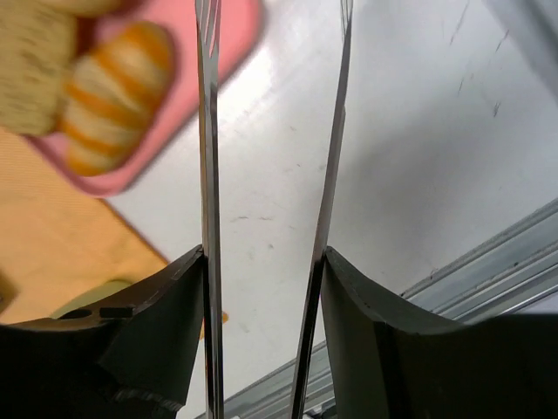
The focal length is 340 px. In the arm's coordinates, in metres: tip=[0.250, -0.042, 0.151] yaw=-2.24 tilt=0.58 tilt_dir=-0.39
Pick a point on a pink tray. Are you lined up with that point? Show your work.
Pink tray: at (241, 15)
Where the gripper would land: (302, 182)
Error right in the image ≈ -0.045 m
Error up in the image ≈ 0.118 m
Image right, in the arm's axes = (cos(yaw), sin(yaw)) = (cos(-2.24), sin(-2.24)) = (-0.620, -0.784)
Image up, in the arm's axes = (-sin(yaw), cos(yaw)) = (0.784, -0.620)
Move = error right * image right + error up * image up = -0.045 * (-0.620, -0.784) + 0.118 * (0.784, -0.620) = (0.120, -0.038) m
Target = tip + move = (0.250, -0.042) + (0.120, -0.038) = (0.370, -0.080) m
Length of the move = sqrt(0.120^2 + (-0.038)^2) = 0.126 m
Lined up (within 0.02 m)? 0.126 >= 0.02, so no
